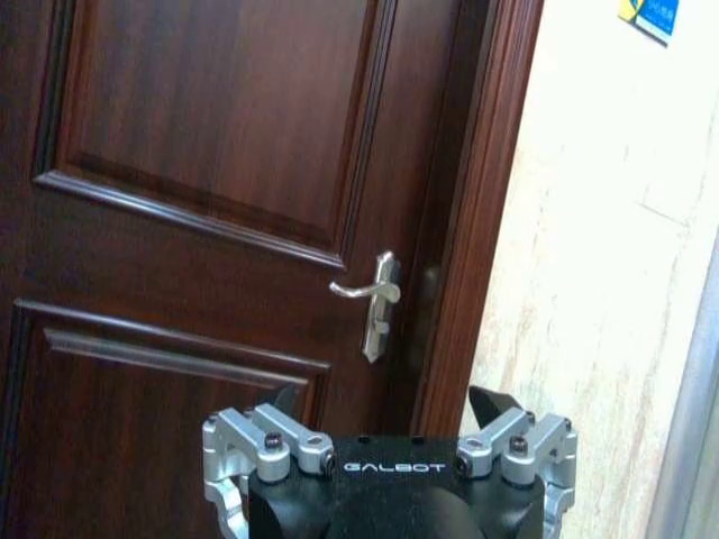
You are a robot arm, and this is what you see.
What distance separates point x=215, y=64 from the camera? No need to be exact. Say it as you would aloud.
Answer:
fifty-seven centimetres
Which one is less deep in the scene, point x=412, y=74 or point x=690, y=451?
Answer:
point x=412, y=74
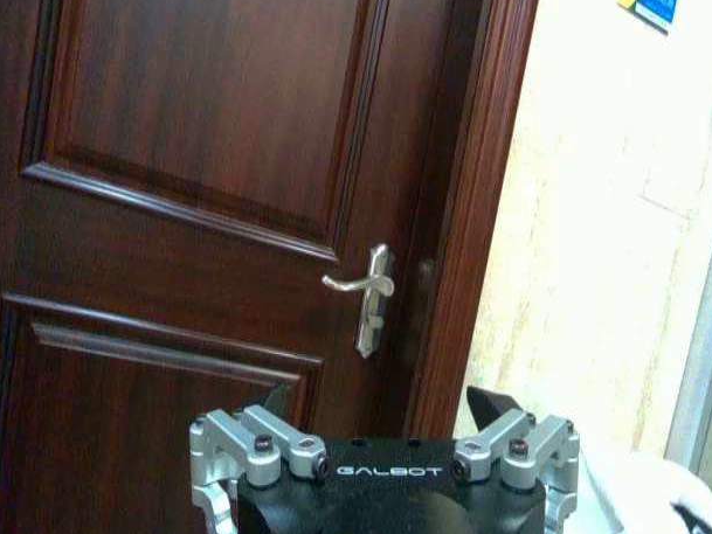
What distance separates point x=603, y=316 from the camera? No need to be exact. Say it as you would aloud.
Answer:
seventy-one centimetres
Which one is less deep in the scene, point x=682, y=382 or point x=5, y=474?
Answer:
point x=5, y=474
